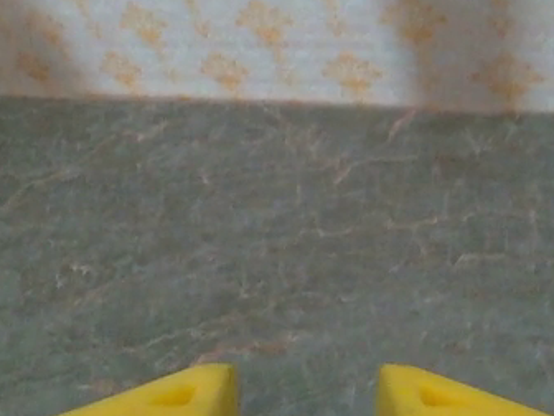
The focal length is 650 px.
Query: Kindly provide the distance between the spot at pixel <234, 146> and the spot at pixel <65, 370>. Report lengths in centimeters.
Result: 25.3cm
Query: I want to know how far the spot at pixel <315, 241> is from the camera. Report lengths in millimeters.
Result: 538mm
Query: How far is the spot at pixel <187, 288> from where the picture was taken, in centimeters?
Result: 55.4cm
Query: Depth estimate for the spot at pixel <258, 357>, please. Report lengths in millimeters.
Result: 491mm
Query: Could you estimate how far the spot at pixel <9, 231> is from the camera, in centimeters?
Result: 67.6cm
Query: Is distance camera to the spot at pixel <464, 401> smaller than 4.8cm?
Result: No
